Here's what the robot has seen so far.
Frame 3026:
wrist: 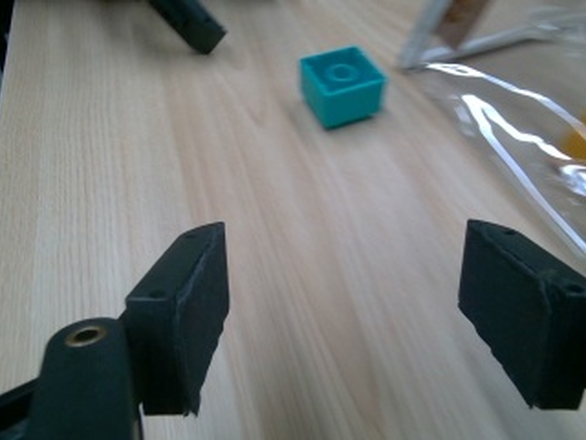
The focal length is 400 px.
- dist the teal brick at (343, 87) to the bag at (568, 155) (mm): 110
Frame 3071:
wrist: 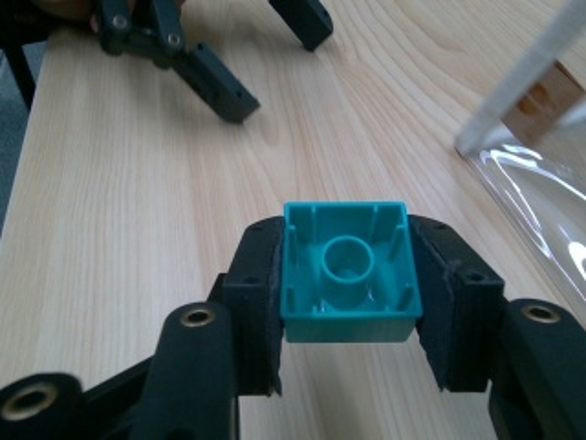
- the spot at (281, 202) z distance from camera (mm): 181
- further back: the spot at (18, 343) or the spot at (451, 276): spot at (18, 343)
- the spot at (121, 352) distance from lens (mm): 144
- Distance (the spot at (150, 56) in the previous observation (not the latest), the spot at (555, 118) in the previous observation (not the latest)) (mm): 224
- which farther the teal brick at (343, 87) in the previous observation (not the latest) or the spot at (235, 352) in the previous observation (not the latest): teal brick at (343, 87) in the previous observation (not the latest)
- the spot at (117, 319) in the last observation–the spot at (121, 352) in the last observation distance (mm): 13
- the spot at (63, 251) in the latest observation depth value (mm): 170
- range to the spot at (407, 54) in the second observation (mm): 248
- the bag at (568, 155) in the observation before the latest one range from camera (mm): 179
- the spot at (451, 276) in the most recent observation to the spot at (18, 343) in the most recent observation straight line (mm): 153
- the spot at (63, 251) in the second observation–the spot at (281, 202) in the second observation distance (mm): 94
